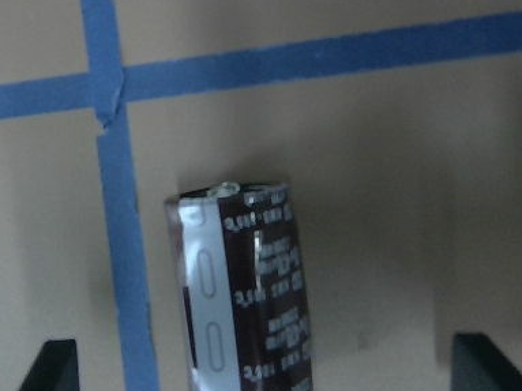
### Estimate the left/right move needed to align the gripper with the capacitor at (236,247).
0.7 cm to the left

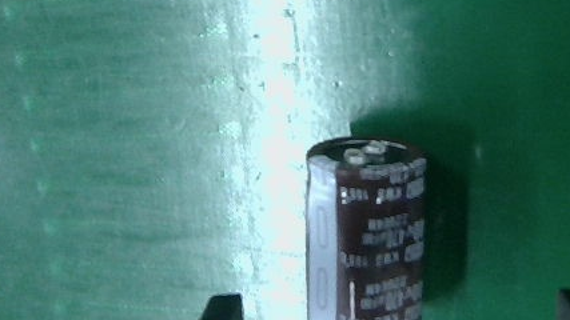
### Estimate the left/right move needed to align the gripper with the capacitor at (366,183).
0.8 cm to the left

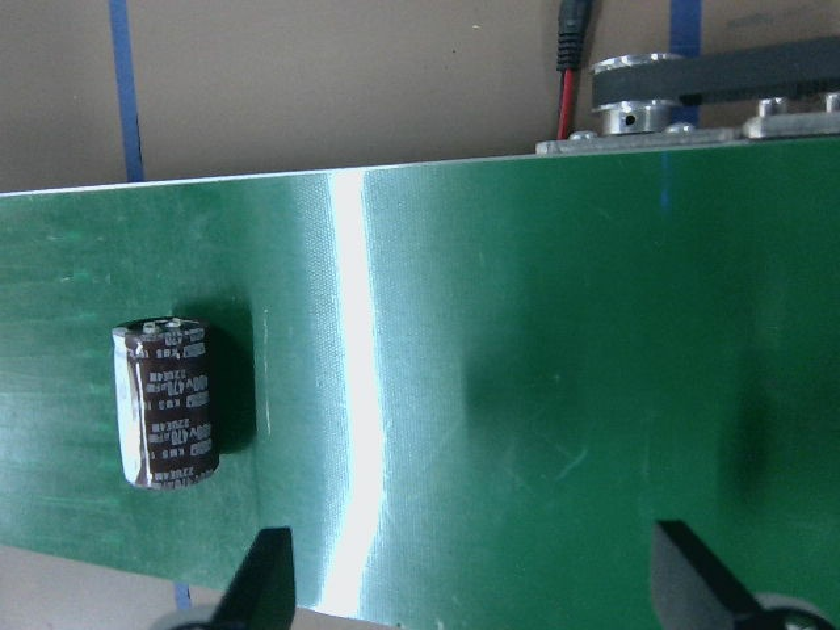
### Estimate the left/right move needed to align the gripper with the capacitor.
9.6 cm to the left

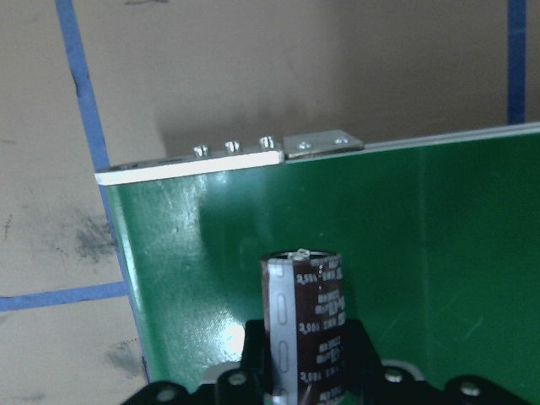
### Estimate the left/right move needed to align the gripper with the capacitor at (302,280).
0.2 cm to the left

